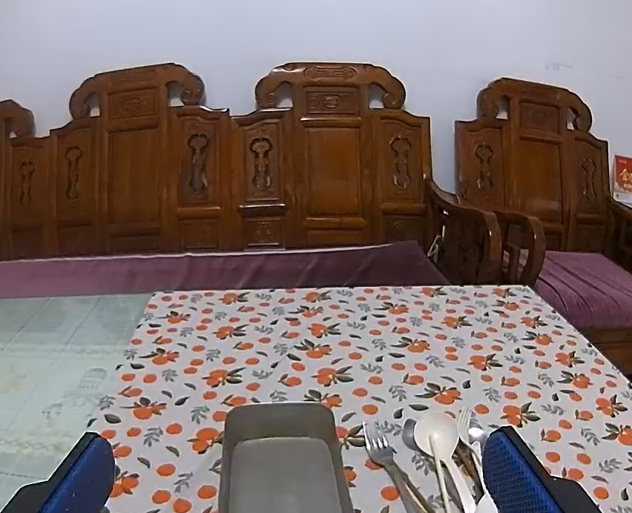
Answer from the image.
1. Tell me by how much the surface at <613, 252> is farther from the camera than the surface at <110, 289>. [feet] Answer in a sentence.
The distance from the camera to the surface at <613, 252> minus the distance to the surface at <110, 289> comes out to 1.1 feet.
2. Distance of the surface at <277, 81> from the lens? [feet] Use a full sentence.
From the viewpoint of this photo, the surface at <277, 81> is 5.0 feet away.
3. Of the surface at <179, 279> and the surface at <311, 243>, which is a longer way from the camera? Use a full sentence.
Of the surface at <179, 279> and the surface at <311, 243>, the more remote from the camera is the surface at <311, 243>.
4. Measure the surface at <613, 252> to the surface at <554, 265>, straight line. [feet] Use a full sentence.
The distance of the surface at <613, 252> from the surface at <554, 265> is about 1.4 feet.
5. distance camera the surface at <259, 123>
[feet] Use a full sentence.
In camera coordinates, the surface at <259, 123> has a depth of 5.1 feet.
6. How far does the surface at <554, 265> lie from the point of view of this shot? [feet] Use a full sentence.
The image puts the surface at <554, 265> at a depth of 4.6 feet.
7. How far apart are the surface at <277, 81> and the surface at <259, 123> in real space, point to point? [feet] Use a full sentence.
The actual distance between the surface at <277, 81> and the surface at <259, 123> is close to 0.5 feet.
